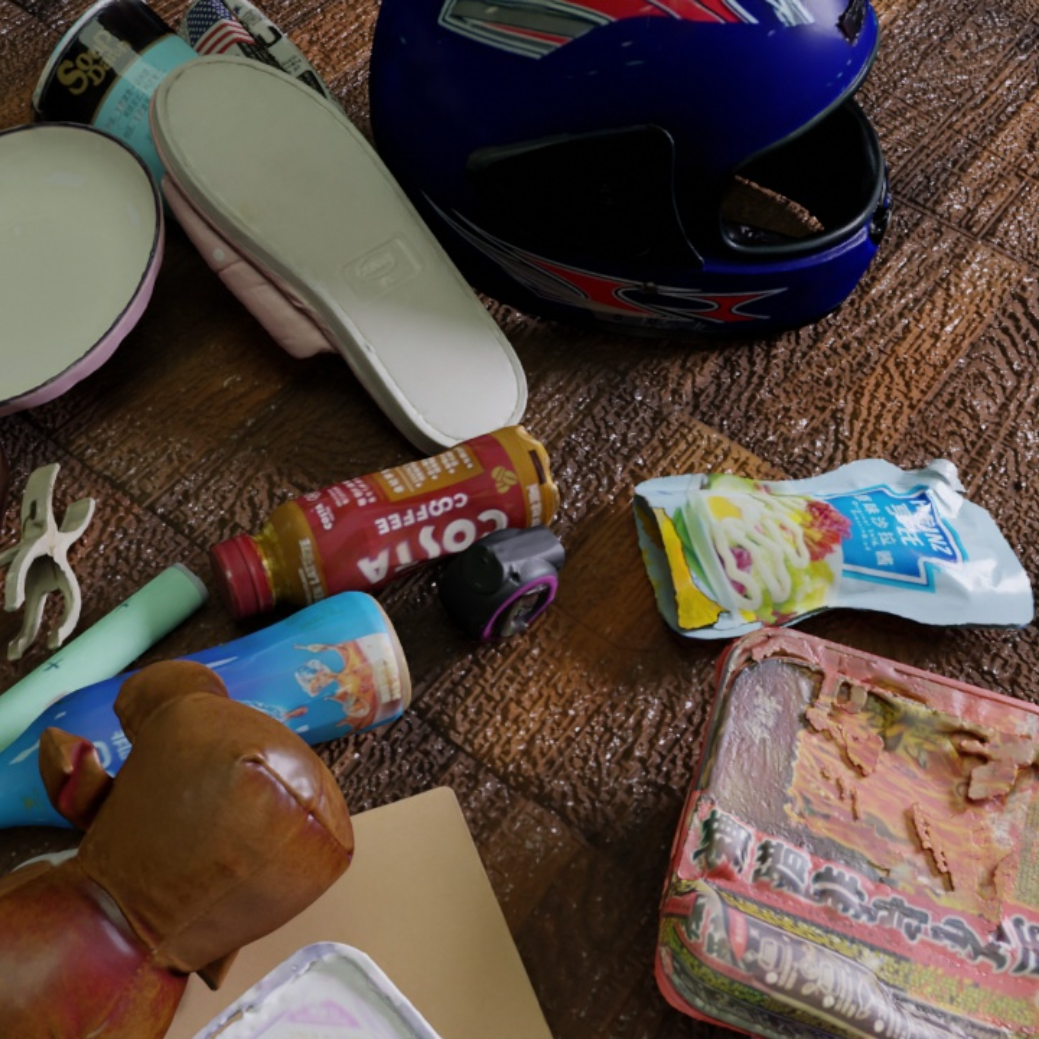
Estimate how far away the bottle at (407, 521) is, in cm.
66.8
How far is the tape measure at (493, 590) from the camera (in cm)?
65.1
